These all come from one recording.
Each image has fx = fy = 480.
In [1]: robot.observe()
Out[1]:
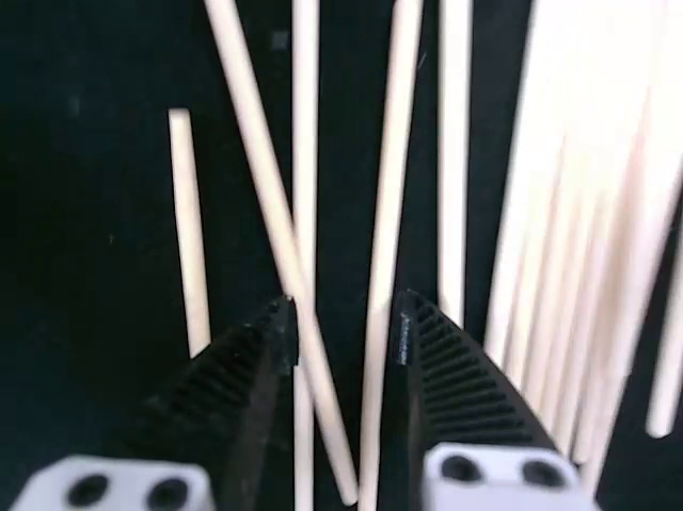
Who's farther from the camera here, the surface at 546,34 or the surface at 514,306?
The surface at 514,306.
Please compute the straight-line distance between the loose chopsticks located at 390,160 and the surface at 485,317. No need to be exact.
55mm.
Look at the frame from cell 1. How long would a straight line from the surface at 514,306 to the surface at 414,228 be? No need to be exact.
37mm.
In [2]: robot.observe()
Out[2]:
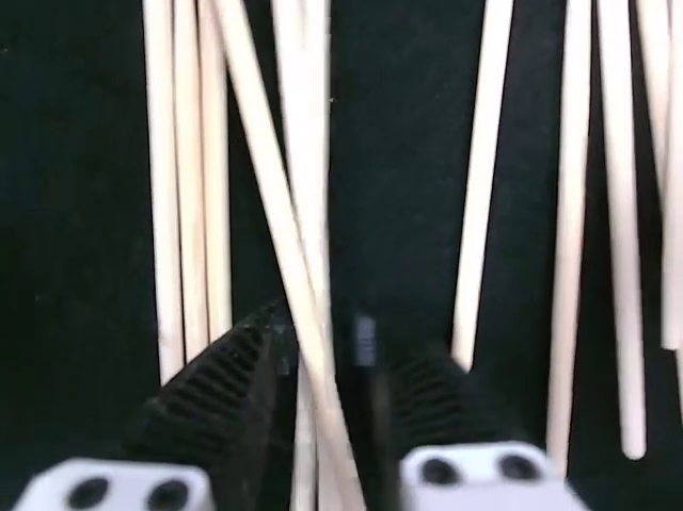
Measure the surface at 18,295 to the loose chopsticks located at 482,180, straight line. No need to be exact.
121mm.
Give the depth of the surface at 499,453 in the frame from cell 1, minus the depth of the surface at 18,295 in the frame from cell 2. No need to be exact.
-44mm.
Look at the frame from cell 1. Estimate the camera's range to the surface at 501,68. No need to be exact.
116mm.
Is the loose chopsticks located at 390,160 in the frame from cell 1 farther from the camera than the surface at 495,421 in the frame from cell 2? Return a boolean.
True
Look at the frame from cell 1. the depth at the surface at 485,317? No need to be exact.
140mm.
